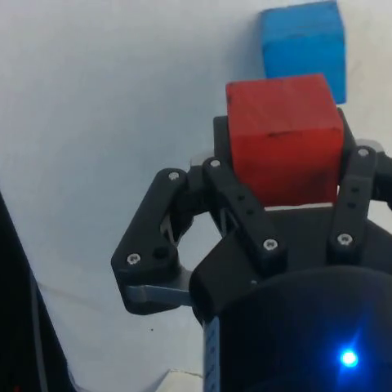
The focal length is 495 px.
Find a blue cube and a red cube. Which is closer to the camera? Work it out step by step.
Blue cube: at (303, 42), depth ≈ 29.7 cm
Red cube: at (286, 138), depth ≈ 18.7 cm
Comparison: 18.7 < 29.7
Closer to the camera: red cube
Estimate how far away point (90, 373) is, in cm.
66.9
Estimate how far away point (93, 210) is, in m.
0.470
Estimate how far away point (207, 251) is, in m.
0.496
